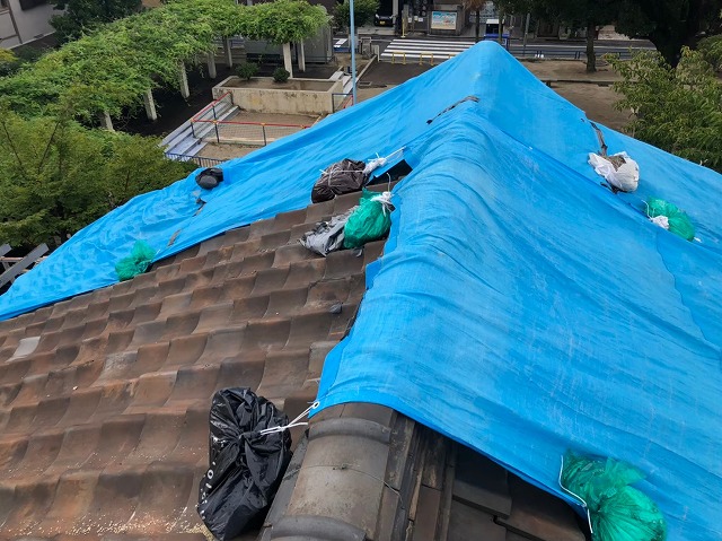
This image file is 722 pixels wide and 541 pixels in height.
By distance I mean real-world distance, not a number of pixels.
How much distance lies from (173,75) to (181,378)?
21977mm

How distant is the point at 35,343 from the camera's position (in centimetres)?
559

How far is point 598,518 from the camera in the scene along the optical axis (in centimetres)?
225

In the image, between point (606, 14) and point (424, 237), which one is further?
point (606, 14)

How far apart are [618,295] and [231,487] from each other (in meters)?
2.75

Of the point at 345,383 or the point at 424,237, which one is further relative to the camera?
the point at 424,237

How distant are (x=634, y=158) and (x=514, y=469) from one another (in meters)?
5.07

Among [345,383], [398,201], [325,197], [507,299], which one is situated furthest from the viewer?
[325,197]

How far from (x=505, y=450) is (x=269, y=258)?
3175 mm

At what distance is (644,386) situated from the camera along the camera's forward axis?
2.87 metres

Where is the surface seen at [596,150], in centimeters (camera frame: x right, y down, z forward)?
(261, -132, 575)

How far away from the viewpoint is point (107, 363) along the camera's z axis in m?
4.52

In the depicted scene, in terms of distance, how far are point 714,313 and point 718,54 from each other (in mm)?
11512

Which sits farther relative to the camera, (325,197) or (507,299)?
(325,197)

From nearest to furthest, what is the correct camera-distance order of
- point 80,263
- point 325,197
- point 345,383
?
point 345,383 < point 325,197 < point 80,263

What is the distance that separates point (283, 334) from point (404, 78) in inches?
1078

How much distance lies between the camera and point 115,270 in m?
6.32

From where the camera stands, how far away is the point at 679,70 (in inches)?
482

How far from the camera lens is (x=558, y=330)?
297 cm

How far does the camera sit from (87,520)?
3166 millimetres

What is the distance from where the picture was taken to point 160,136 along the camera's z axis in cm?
2119

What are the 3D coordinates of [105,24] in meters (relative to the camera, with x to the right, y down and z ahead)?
(-12.47, -12.01, 25.36)

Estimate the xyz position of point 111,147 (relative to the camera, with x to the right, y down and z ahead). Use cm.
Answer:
(-672, -331, 1398)
